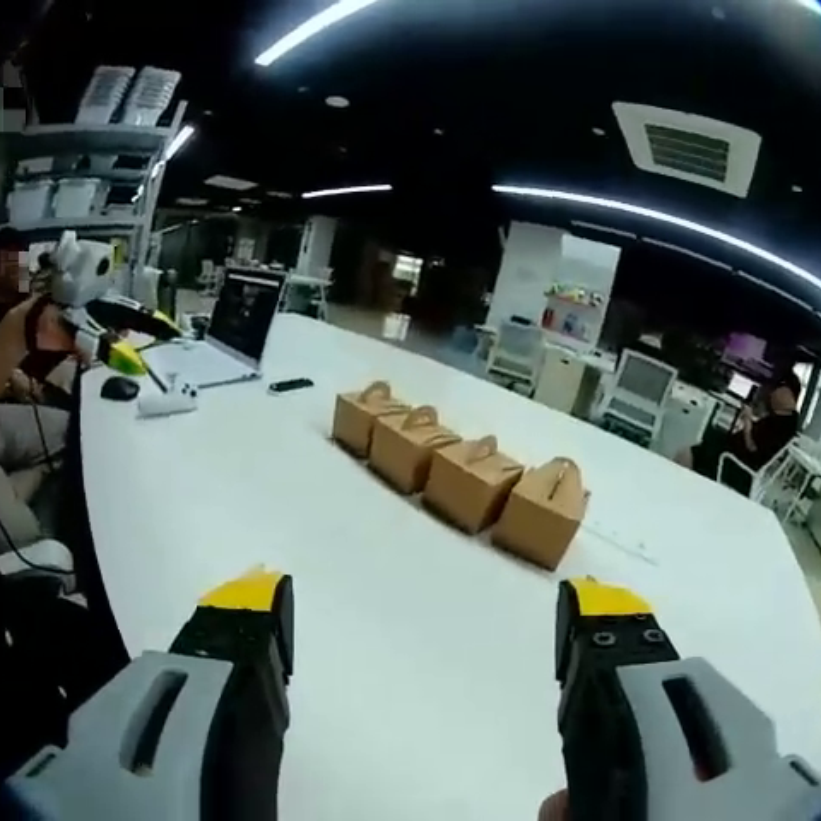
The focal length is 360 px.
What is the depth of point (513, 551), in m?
0.435
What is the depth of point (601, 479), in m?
0.703
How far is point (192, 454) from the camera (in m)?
0.469
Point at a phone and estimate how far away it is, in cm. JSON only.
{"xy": [288, 385], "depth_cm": 79.2}
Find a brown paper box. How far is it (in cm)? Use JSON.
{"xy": [406, 440], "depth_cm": 50.1}
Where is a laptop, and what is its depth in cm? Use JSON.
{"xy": [223, 358], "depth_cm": 86.4}
